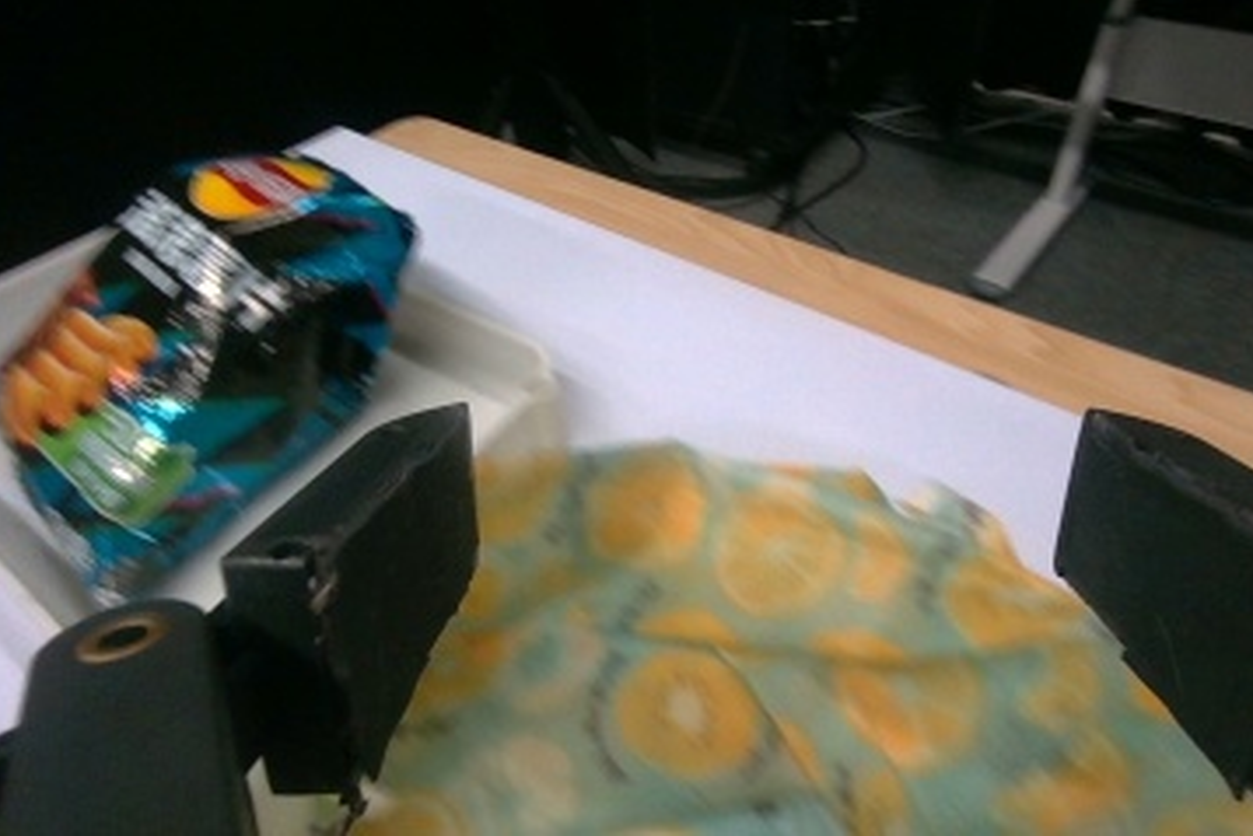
Before I do anything, I need to know how wide the packet is. Report lengths in inches. Reply in plain English.
Looks like 4.8 inches.
Guess how far the cloth is from the lens. Report lengths in inches. Reply in plain English.
Depth: 9.9 inches.
From where this photo was taken, how far away is the packet (inches)? Reply in plain English.
I'd say 11.9 inches.
How long does the packet measure from end to end (inches)? Reply in plain English.
Roughly 7.2 inches.
